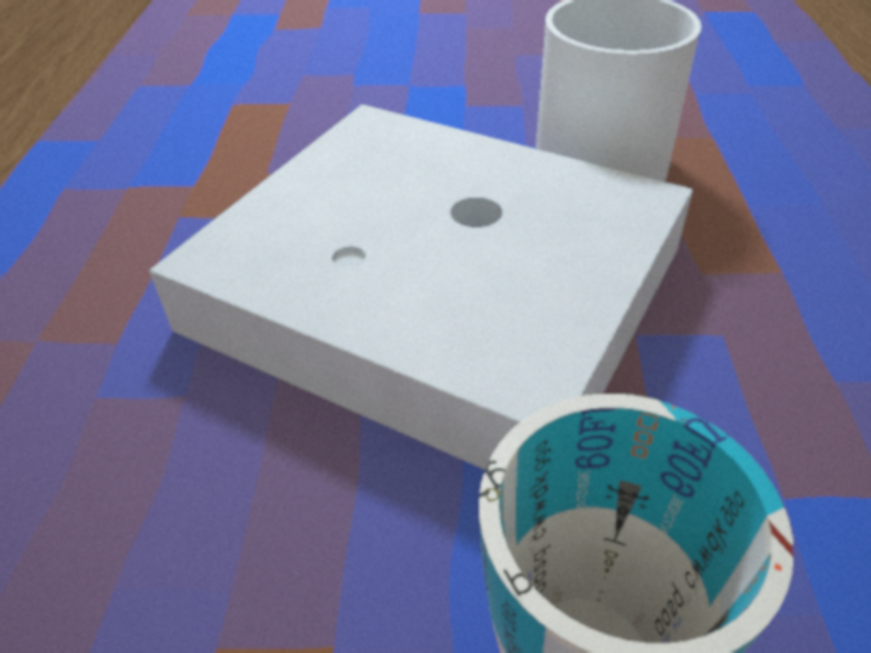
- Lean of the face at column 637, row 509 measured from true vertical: 7 degrees
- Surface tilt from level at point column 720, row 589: 84 degrees
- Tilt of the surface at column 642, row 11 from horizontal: 90 degrees
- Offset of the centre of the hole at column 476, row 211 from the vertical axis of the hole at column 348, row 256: 3 inches
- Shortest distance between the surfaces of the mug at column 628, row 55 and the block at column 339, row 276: 1 inch
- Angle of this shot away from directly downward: 46 degrees
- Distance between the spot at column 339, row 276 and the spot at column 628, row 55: 8 inches
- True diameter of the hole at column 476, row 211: 1 inch
